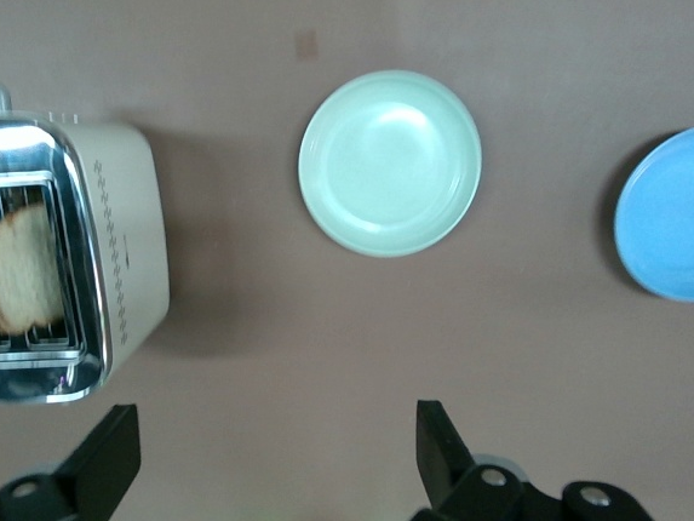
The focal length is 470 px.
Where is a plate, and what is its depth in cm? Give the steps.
Pixel: (391, 148)
Edge pixels: (389, 70), (389, 256)
Size in the image = 256 - 70 = 186 px
Real size ~ 20.5 cm
Distance = focal length * real size / size in the image = 470 * 20.5 / 186 = 51.8 cm
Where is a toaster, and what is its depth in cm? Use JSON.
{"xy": [0, 158], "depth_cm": 36.8}
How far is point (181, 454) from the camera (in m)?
0.630
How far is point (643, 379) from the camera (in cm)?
58.2
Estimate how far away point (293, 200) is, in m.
0.551
